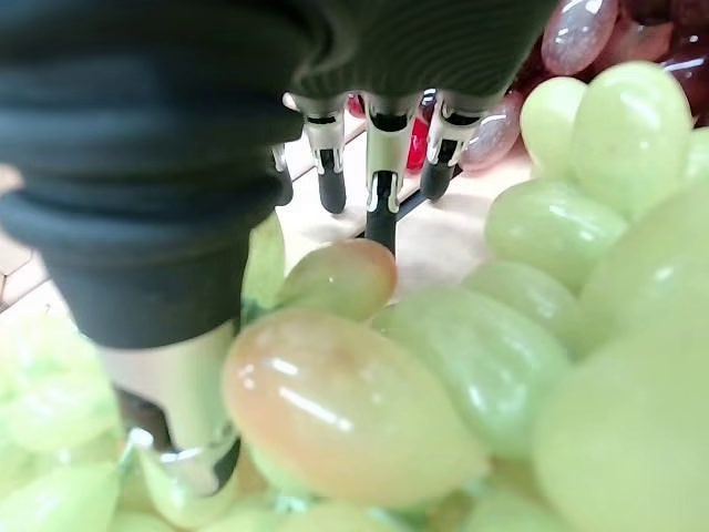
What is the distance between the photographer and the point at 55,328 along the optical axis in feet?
0.294

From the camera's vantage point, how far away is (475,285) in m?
0.077

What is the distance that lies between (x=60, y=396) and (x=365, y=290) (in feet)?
0.252

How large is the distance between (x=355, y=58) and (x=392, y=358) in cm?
5.5

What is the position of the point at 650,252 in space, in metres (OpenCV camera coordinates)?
(0.058, -0.006, 0.065)

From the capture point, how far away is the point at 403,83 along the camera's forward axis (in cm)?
7.5

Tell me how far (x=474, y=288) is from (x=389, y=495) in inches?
1.74

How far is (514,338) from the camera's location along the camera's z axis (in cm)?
6.3

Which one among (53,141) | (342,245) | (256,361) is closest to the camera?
(53,141)

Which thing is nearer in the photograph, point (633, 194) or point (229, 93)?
point (229, 93)

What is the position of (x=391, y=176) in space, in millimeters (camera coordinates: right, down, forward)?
(20, -40, 134)

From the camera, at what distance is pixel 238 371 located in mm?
61

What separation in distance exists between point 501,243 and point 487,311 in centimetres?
3.6

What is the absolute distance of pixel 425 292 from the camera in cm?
7.2

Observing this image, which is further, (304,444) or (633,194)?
(633,194)

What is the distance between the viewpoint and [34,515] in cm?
6.8

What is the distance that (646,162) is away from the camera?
0.078 metres
